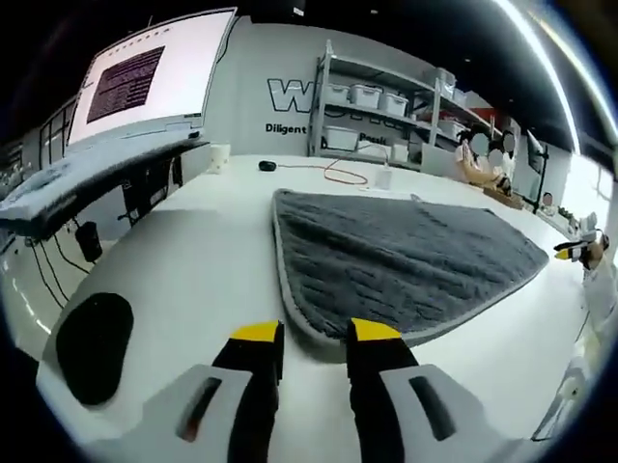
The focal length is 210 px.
What distance separates the surface at (211,384) from the camera?
=> About 0.050 m.
